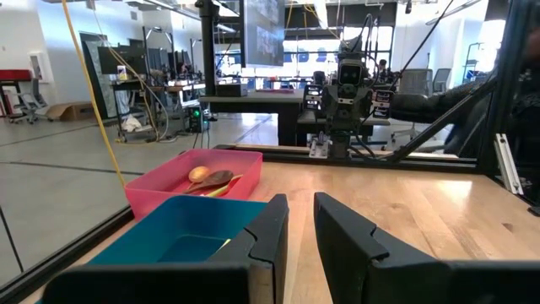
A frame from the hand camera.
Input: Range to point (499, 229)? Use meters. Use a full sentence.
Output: In camera coordinates, point (499, 229) has a depth of 0.443 m.
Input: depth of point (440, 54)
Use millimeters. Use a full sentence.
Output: Relative to the camera, point (440, 54) sits at a depth of 4287 mm.
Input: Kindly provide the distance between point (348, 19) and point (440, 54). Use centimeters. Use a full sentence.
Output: From point (348, 19) to point (440, 54) it is 163.7 cm.
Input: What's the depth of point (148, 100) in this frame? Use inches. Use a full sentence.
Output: Point (148, 100) appears at a camera distance of 163.9 in.
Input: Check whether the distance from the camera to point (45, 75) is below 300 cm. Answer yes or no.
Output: no
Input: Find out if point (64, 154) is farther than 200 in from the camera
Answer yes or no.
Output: no
